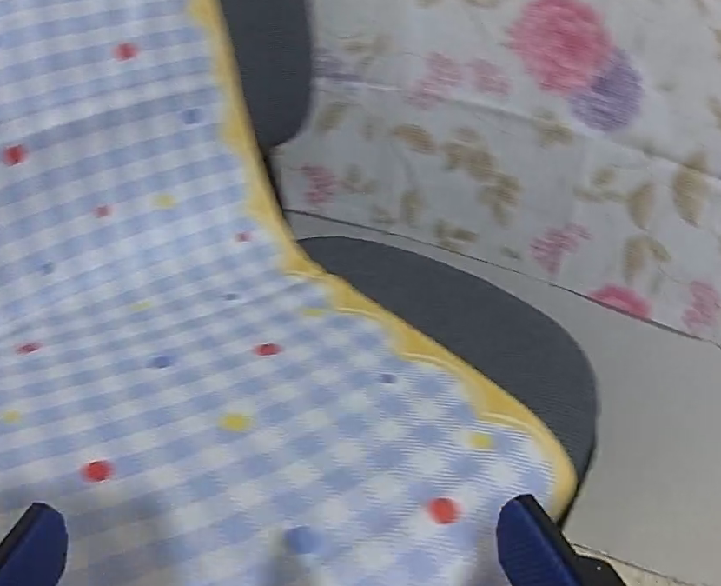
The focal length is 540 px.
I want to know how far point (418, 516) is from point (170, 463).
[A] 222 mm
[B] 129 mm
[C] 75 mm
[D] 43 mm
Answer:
B
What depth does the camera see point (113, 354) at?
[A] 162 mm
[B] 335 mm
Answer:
B
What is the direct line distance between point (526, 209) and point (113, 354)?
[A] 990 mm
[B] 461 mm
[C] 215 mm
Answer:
B
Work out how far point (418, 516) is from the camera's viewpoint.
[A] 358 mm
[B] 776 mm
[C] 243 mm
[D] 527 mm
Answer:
C
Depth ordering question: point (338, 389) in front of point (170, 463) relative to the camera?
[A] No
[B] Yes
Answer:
A
